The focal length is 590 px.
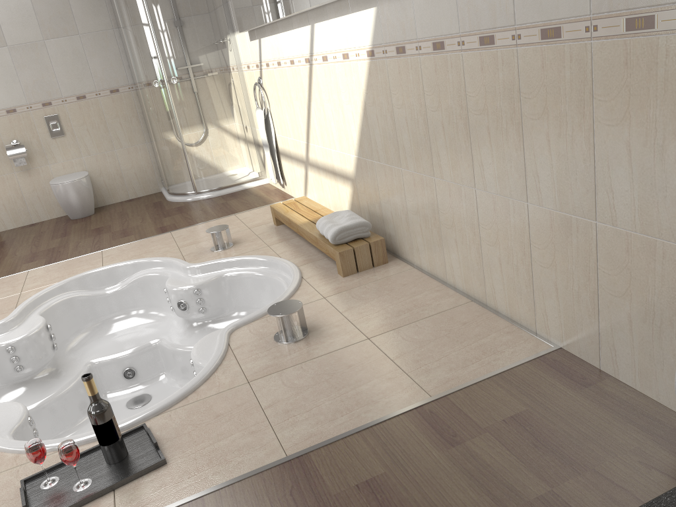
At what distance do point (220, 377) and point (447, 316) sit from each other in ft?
3.06

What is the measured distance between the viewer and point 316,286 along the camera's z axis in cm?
292

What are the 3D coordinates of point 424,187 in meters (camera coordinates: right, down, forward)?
(0.39, -0.30, 2.63)

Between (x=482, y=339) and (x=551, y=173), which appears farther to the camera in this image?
(x=482, y=339)

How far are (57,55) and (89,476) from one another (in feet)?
15.2

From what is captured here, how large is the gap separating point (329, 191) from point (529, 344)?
2.06 meters

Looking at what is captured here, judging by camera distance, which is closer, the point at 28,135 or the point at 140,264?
the point at 140,264

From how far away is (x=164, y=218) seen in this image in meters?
4.86

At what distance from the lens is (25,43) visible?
5.20 meters

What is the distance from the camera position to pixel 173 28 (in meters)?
4.82

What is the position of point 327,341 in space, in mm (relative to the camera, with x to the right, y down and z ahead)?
(-41, 357, 2371)

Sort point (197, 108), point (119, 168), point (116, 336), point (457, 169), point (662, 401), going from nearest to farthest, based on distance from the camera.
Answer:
point (662, 401) < point (457, 169) < point (116, 336) < point (197, 108) < point (119, 168)

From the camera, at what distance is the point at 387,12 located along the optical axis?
248 cm

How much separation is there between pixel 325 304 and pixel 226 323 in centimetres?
106

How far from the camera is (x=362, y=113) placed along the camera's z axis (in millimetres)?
3023

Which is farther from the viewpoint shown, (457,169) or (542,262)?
(457,169)

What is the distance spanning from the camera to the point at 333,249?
2.99 m

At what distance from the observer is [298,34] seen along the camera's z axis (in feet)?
11.7

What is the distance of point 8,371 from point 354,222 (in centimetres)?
203

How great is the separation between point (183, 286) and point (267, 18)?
1.80 metres

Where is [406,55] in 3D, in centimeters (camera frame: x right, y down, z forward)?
(29, -82, 243)

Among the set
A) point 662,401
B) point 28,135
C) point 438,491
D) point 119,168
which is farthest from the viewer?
point 119,168

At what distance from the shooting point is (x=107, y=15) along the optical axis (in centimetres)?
538
